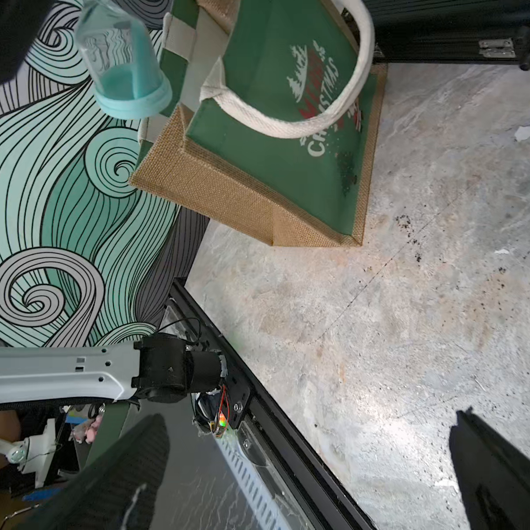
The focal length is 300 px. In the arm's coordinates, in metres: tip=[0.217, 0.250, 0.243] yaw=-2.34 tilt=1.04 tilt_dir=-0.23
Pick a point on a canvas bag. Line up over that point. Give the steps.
Canvas bag: pixel (283, 152)
Going straight down, the gripper lands at: (482, 403)
Gap right in the image ≈ -0.106 m
Gap up in the image ≈ 0.217 m
Image right, in the arm's axes = (cos(yaw), sin(yaw)) = (cos(-2.34), sin(-2.34)) = (-0.696, -0.718)
Image up, in the arm's axes = (-sin(yaw), cos(yaw)) = (0.718, -0.696)
Move = gap right × image right + gap up × image up = -0.106 × (-0.696, -0.718) + 0.217 × (0.718, -0.696) = (0.230, -0.075) m
Target = tip + move = (0.217, 0.250) + (0.230, -0.075) = (0.447, 0.175) m
Length of the move = √(0.230² + (-0.075)²) = 0.242 m
Already lined up (within 0.02 m)? 0.242 ≥ 0.02, so no
